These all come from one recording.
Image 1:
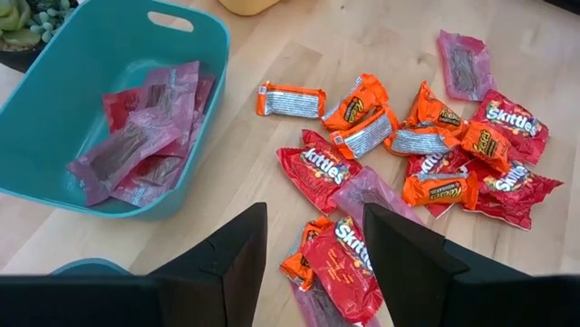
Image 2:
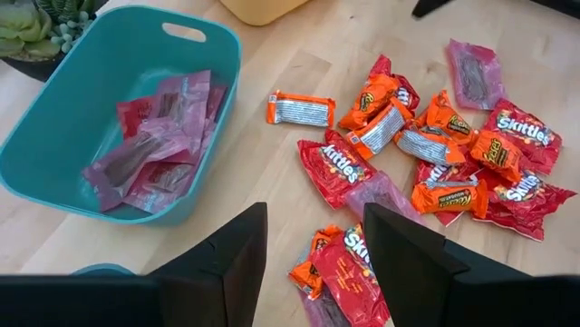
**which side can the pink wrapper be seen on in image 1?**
left

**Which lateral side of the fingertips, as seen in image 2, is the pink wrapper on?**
right

